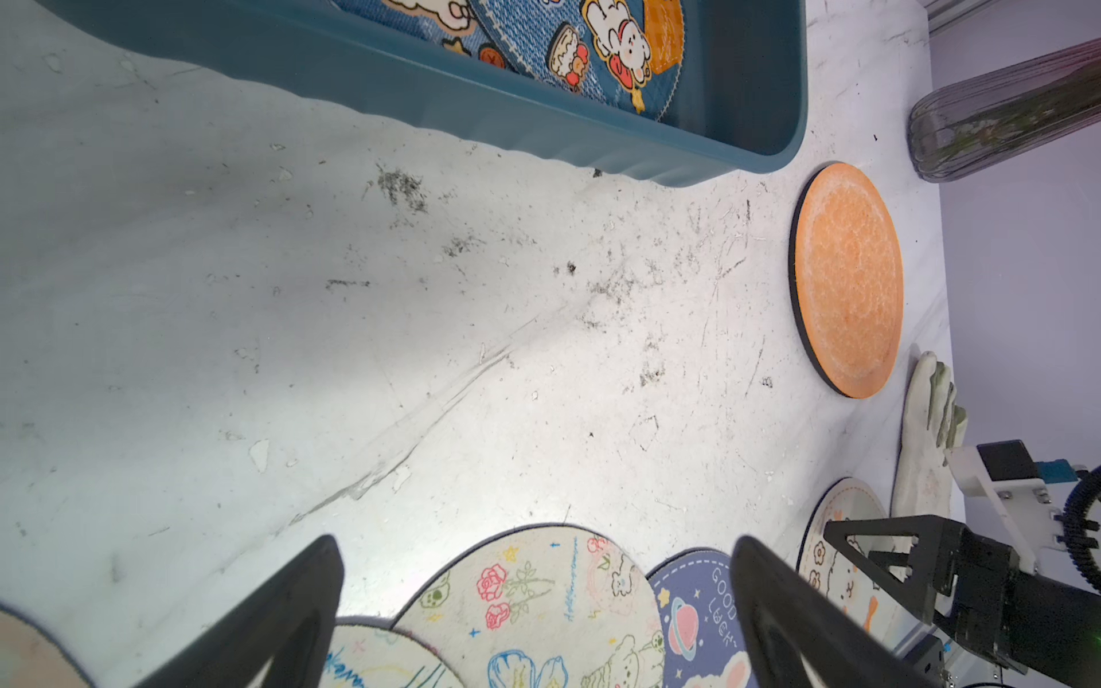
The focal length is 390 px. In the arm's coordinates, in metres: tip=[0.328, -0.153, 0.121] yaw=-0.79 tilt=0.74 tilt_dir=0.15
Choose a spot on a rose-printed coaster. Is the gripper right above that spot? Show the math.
Rose-printed coaster: pixel (537, 612)
Going straight down, the gripper lands at: (443, 475)
Gap right in the image ≈ 0.051 m
Gap up in the image ≈ -0.071 m
Image right, in the arm's axes = (cos(yaw), sin(yaw)) = (cos(-0.79), sin(-0.79)) = (0.704, -0.710)
Image up, in the arm's axes = (-sin(yaw), cos(yaw)) = (0.710, 0.704)
Move = gap right × image right + gap up × image up = 0.051 × (0.704, -0.710) + (-0.071) × (0.710, 0.704) = (-0.015, -0.086) m
Target = tip + move = (0.328, -0.153) + (-0.015, -0.086) = (0.313, -0.239) m
Length of the move = √((-0.015)² + (-0.086)²) = 0.087 m
Lined up (within 0.02 m)? 0.087 ≥ 0.02, so no
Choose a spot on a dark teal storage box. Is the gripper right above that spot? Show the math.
Dark teal storage box: pixel (300, 46)
Going straight down, the gripper lands at: (443, 475)
Gap right in the image ≈ -0.060 m
Gap up in the image ≈ 0.134 m
Image right, in the arm's axes = (cos(yaw), sin(yaw)) = (cos(-0.79), sin(-0.79)) = (0.704, -0.710)
Image up, in the arm's axes = (-sin(yaw), cos(yaw)) = (0.710, 0.704)
Move = gap right × image right + gap up × image up = -0.060 × (0.704, -0.710) + 0.134 × (0.710, 0.704) = (0.053, 0.137) m
Target = tip + move = (0.328, -0.153) + (0.053, 0.137) = (0.381, -0.016) m
Length of the move = √(0.053² + 0.137²) = 0.147 m
Lined up (within 0.02 m)? 0.147 ≥ 0.02, so no
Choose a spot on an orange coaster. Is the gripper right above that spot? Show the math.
Orange coaster: pixel (846, 256)
Going straight down, the gripper lands at: (443, 475)
Gap right in the image ≈ 0.383 m
Gap up in the image ≈ 0.152 m
Image right, in the arm's axes = (cos(yaw), sin(yaw)) = (cos(-0.79), sin(-0.79)) = (0.704, -0.710)
Image up, in the arm's axes = (-sin(yaw), cos(yaw)) = (0.710, 0.704)
Move = gap right × image right + gap up × image up = 0.383 × (0.704, -0.710) + 0.152 × (0.710, 0.704) = (0.378, -0.165) m
Target = tip + move = (0.328, -0.153) + (0.378, -0.165) = (0.706, -0.318) m
Length of the move = √(0.378² + (-0.165)²) = 0.412 m
Lined up (within 0.02 m)? 0.412 ≥ 0.02, so no
